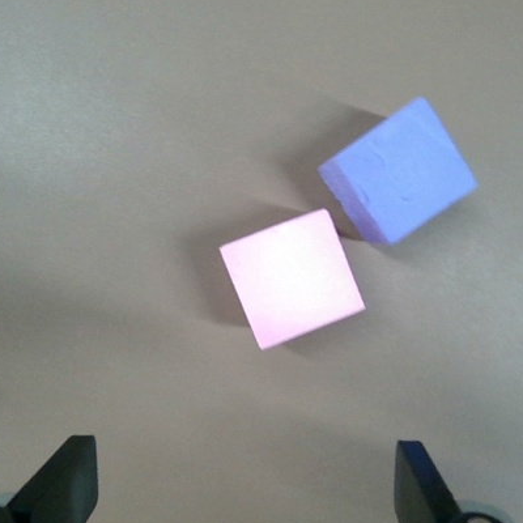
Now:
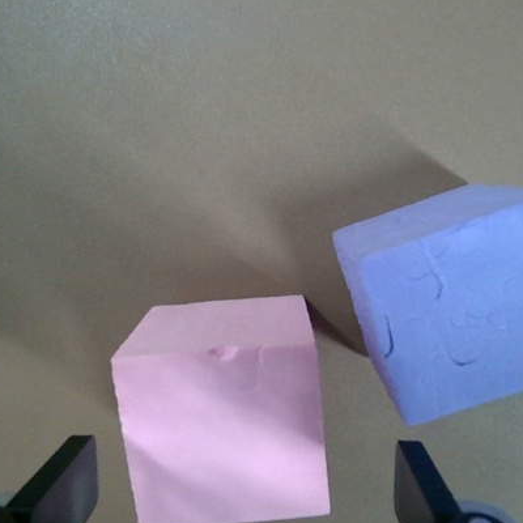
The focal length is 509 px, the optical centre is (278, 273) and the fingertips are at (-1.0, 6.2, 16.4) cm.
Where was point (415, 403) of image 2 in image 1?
[389, 228]
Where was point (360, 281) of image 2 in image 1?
[339, 170]
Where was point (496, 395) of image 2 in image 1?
[432, 211]
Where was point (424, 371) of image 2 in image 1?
[389, 209]
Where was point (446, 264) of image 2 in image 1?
[382, 148]
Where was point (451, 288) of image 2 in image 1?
[389, 159]
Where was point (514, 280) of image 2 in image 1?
[420, 145]
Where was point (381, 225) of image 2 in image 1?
[342, 149]
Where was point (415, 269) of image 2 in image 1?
[366, 155]
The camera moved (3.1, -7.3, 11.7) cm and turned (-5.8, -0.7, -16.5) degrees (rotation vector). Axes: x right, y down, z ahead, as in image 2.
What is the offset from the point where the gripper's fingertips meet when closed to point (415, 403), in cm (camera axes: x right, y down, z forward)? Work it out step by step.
Same point in image 1: (389, 228)
Lens distortion: small
Corrected for the turn = (389, 228) rotated by (5.8, 0.7, 16.5) degrees = (412, 211)
Disparity in y = 211 - 403 = -192 px
Pixels from centre = 211 - 273 = -62 px
Depth = (focal length × move down - pixels from centre × move ahead) / disparity = (509 × (-7.3) - (-62) × 11.7) / (-192) = (-3715.7 - (-725.4)) / (-192) = -2990.3 / (-192) = 15.6 cm
Right of the camera = (x - centre x) × depth / focal length = (415 - 278) × 15.6 / 509 = 4.2 cm
Down from the camera = (y - centre y) × depth / focal length = (403 - 273) × 15.6 / 509 = 4.0 cm
From the fingertips = (right, down, depth) - fingertips = (4.2, 4.0, 15.6) - (-1.0, 6.2, 16.4) = (5.2, -2.2, -0.8) cm
Between the fingers? no
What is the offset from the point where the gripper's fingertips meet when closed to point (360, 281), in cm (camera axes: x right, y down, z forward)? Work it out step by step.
Same point in image 1: (339, 170)
Lens distortion: small
Corrected for the turn = (339, 170) rotated by (5.8, 0.7, 16.5) degrees = (382, 139)
Disparity in y = 139 - 281 = -142 px
Pixels from centre = 139 - 273 = -134 px
Depth = (focal length × move down - pixels from centre × move ahead) / disparity = (509 × (-7.3) - (-134) × 11.7) / (-142) = (-3715.7 - (-1567.8)) / (-142) = -2147.9 / (-142) = 15.1 cm
Right of the camera = (x - centre x) × depth / focal length = (360 - 278) × 15.1 / 509 = 2.4 cm
Down from the camera = (y - centre y) × depth / focal length = (281 - 273) × 15.1 / 509 = 0.2 cm
From the fingertips = (right, down, depth) - fingertips = (2.4, 0.2, 15.1) - (-1.0, 6.2, 16.4) = (3.4, -6.0, -1.3) cm
Between the fingers? no
